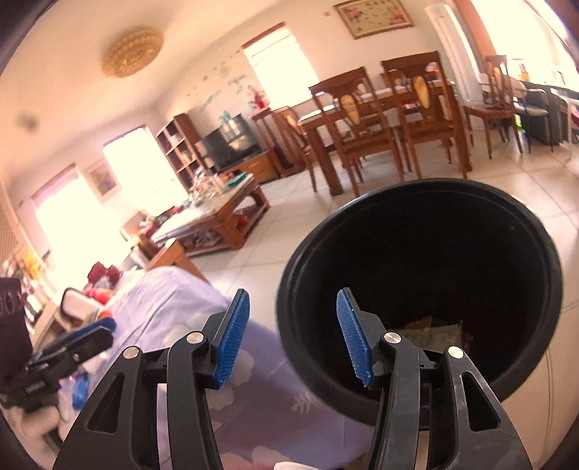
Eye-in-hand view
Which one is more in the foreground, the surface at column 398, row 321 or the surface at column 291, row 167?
surface at column 398, row 321

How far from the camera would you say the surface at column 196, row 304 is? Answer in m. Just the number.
0.28

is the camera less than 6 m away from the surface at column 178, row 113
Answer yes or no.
yes

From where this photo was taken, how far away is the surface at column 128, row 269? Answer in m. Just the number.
2.89

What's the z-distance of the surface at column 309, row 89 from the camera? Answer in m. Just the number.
1.22

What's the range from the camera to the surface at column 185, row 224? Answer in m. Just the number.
2.06

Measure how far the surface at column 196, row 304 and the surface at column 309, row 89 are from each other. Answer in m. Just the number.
1.46

